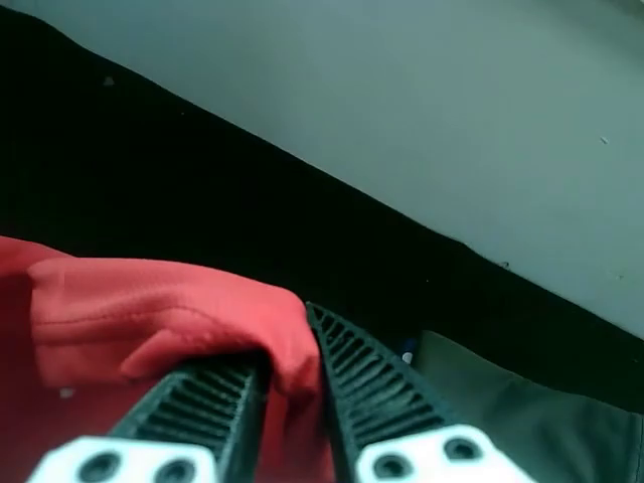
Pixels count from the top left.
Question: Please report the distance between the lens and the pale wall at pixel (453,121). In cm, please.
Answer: 37.5 centimetres

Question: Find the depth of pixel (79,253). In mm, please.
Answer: 321 millimetres

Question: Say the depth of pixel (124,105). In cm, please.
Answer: 39.4 centimetres

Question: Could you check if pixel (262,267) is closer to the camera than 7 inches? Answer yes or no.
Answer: no

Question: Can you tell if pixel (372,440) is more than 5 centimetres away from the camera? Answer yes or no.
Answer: yes

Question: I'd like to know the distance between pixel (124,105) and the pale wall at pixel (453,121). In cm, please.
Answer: 28.1 centimetres

